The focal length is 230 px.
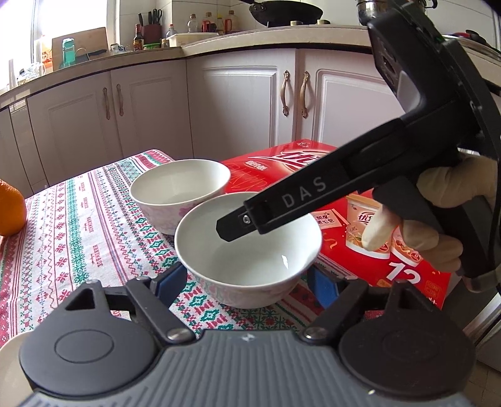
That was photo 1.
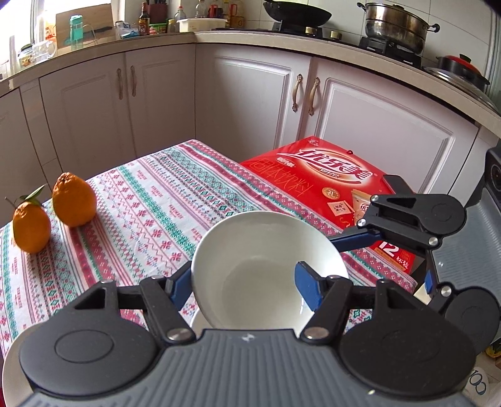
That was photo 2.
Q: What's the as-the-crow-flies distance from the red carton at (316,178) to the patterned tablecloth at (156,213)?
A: 348 millimetres
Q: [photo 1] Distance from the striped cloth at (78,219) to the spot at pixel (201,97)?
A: 878 millimetres
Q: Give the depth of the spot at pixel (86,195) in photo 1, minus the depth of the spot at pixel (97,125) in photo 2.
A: -477 millimetres
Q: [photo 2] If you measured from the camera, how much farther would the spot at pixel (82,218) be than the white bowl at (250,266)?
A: 134 millimetres
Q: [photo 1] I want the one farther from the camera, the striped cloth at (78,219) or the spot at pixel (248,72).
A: The spot at pixel (248,72)
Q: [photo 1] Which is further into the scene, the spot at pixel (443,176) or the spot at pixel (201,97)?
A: The spot at pixel (201,97)
